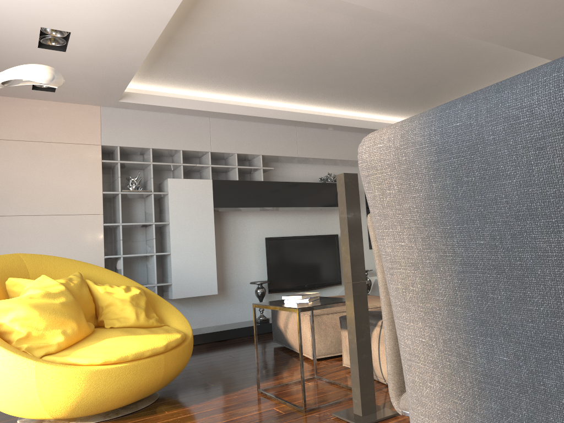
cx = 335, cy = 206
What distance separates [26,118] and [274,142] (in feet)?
8.46

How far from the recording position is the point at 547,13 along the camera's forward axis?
3590 millimetres

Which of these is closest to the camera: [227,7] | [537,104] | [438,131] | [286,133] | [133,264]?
[537,104]

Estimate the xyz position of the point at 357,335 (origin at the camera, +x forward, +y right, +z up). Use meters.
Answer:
(2.50, 0.11, -0.66)

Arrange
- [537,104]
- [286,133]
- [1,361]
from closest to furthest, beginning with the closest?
[537,104] → [1,361] → [286,133]

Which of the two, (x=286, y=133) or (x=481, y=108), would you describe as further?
(x=286, y=133)

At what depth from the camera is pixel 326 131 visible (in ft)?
21.1

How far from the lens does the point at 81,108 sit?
4.80 m

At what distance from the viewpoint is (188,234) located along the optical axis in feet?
17.2

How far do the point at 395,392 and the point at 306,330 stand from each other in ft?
8.61

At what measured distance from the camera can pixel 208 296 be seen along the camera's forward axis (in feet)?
18.6

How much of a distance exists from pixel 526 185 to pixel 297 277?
5.97 meters

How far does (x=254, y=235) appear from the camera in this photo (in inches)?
240

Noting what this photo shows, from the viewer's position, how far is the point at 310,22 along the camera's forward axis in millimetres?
3855

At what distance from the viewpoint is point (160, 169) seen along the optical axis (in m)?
5.47

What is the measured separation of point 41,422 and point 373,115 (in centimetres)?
510

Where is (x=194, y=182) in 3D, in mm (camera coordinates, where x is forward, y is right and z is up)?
(5355, -1554, 266)

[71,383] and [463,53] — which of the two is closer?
[71,383]

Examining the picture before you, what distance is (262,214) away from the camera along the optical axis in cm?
620

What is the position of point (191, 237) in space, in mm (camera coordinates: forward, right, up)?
(5264, -1558, -337)

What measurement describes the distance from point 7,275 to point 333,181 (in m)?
4.08

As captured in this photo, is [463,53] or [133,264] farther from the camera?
[133,264]

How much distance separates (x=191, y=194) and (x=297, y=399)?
3.05m
